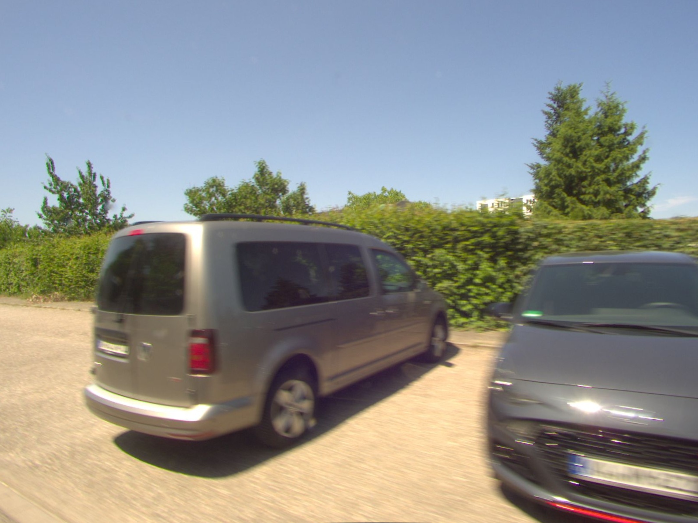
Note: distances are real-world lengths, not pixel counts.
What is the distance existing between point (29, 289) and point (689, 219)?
2426 cm

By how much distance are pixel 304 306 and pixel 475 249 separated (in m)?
5.59

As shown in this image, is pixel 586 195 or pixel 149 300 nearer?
pixel 149 300

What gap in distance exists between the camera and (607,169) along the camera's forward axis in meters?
21.2

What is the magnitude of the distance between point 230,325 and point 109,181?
2425 centimetres

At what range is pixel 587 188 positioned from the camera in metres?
22.0

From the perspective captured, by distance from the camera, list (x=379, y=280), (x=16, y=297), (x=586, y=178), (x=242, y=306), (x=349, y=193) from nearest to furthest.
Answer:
(x=242, y=306) → (x=379, y=280) → (x=16, y=297) → (x=586, y=178) → (x=349, y=193)

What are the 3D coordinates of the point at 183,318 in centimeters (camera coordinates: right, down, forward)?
(-112, 37, 297)

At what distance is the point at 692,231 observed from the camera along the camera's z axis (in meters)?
6.60

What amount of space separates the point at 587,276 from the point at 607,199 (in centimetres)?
2017

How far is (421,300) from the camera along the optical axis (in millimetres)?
5516

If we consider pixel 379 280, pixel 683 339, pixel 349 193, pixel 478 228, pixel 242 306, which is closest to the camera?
pixel 683 339

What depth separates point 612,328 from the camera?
8.91 feet

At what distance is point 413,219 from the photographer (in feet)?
29.9

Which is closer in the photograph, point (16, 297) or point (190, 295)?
point (190, 295)

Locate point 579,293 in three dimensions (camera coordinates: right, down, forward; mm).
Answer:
(2228, 300, 4014)

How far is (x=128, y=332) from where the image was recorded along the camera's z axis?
3.22 metres

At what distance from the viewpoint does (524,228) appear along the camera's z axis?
8.03m

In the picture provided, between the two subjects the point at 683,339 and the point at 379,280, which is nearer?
the point at 683,339

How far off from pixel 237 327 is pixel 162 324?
1.67 ft

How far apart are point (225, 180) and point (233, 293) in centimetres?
1293

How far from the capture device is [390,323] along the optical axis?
483 centimetres

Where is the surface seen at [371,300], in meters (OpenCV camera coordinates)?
(0.24, 0.40, 4.53)
